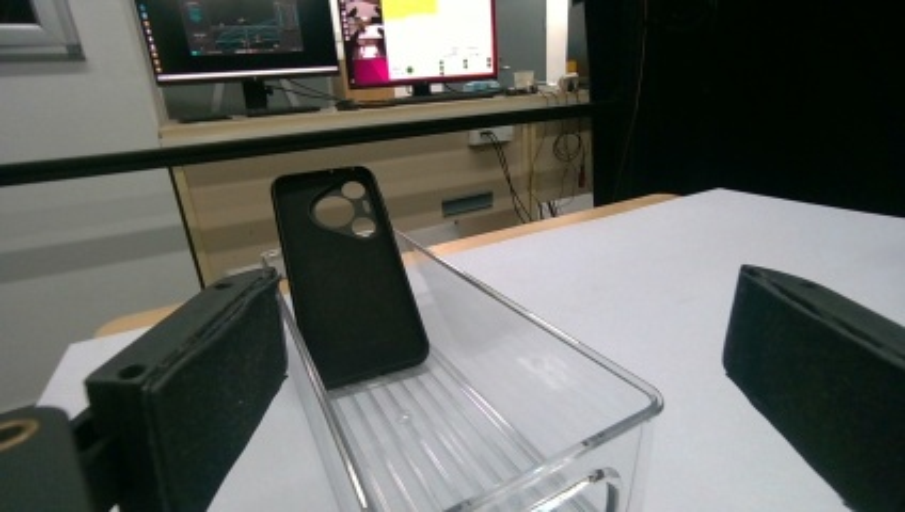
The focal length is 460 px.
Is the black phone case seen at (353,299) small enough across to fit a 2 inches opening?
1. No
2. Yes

1.

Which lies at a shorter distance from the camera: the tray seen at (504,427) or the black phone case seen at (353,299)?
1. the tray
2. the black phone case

1.

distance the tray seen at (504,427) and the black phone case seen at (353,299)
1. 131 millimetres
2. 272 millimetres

1.

